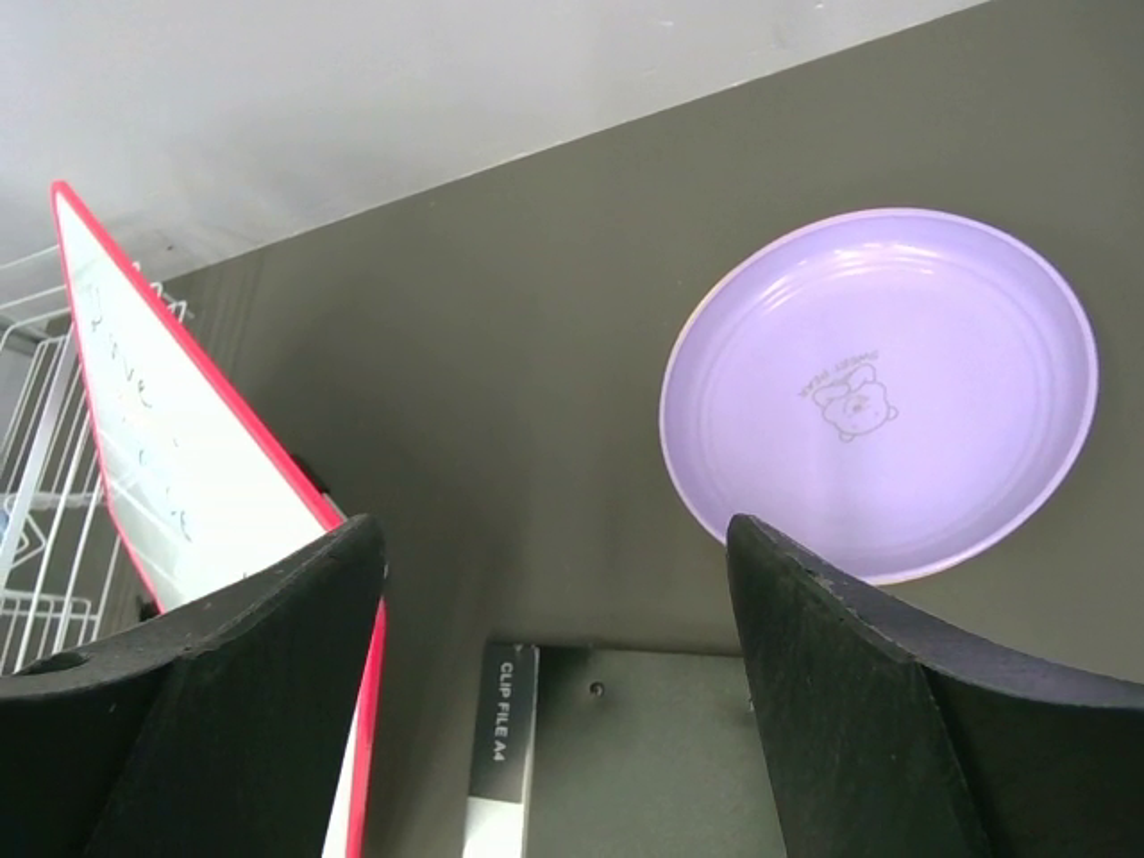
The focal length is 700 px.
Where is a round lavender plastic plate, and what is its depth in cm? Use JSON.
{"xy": [876, 394], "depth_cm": 35.5}
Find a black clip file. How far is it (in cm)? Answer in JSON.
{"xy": [504, 730], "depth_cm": 39.6}
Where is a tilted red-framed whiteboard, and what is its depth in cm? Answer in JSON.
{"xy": [170, 447], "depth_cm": 38.7}
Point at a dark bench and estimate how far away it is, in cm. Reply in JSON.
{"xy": [537, 358], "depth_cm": 48.4}
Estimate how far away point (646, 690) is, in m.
0.369
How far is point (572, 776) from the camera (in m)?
0.371
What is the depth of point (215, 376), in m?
0.304
